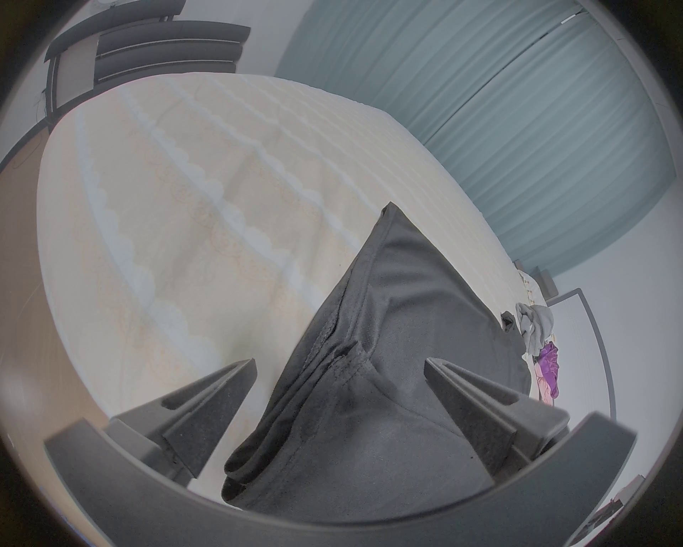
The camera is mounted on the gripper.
Which is the more faraway one, pixel (x=211, y=378) or pixel (x=279, y=165)?
Answer: pixel (x=279, y=165)
Say whether pixel (x=249, y=315) sits closer to the lens than pixel (x=295, y=156) does. Return a boolean.
Answer: true
Compute the norm of the vector from pixel (x=279, y=165) to pixel (x=295, y=156). Measure in m. A rough figure will do.
Answer: 0.04 metres
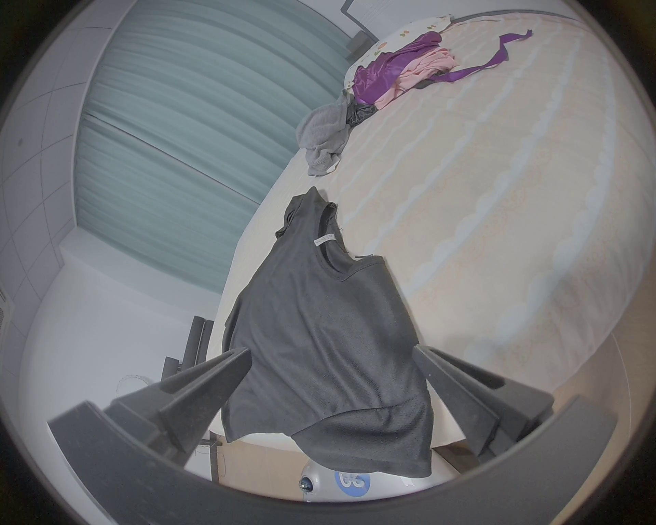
Which is the more faraway one, pixel (x=238, y=171) or pixel (x=311, y=298)?
Answer: pixel (x=238, y=171)
Say whether pixel (x=363, y=257) sits closer to the lens than pixel (x=472, y=183) does. Return a boolean.
Answer: false
Compute the norm of the vector from pixel (x=472, y=183) to pixel (x=399, y=310). Measure in m. A rough figure will do.
Answer: 0.14 metres
